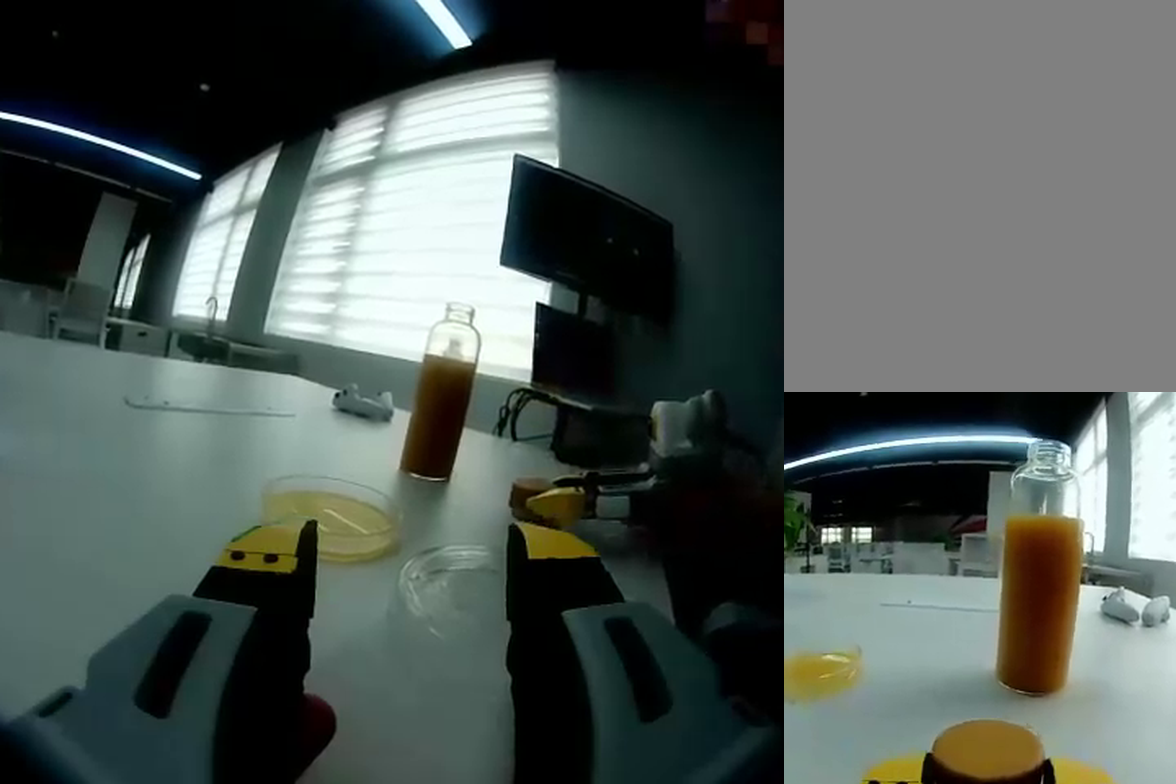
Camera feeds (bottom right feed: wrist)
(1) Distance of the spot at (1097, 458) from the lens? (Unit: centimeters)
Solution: 300.9 cm from the camera.
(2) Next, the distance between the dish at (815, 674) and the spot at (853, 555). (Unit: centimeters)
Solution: Approximately 478.8 cm.
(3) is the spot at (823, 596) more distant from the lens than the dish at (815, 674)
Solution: yes
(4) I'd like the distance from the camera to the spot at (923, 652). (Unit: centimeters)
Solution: It's 30.5 cm away.
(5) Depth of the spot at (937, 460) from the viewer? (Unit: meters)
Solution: 4.716 m, roughly.
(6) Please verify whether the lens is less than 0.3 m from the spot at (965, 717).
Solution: yes
